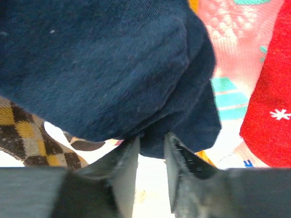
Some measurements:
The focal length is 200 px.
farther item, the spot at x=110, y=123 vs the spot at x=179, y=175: The spot at x=110, y=123
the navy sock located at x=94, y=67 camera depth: 98 millimeters
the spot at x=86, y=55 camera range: 97 millimeters
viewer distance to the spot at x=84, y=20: 93 millimeters
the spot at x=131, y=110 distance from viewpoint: 104 millimeters
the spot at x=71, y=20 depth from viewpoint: 92 millimeters
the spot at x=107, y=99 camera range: 100 millimeters
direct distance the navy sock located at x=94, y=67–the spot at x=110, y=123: 30 millimeters
